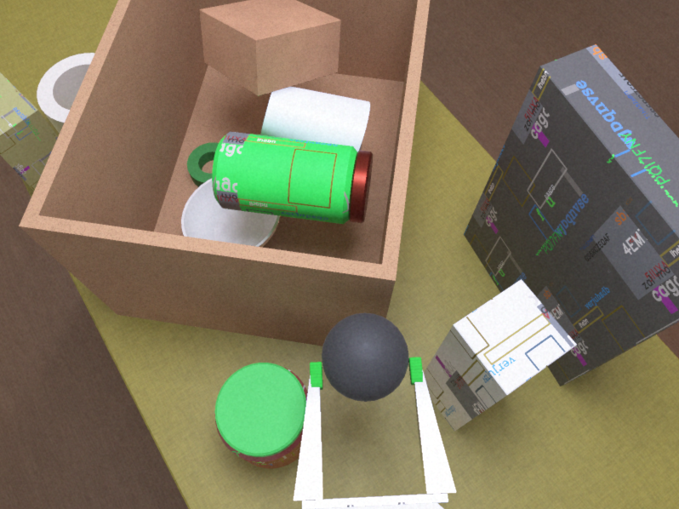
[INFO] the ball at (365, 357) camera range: 16 inches
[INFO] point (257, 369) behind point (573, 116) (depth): 4 inches
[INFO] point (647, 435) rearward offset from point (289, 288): 4 inches
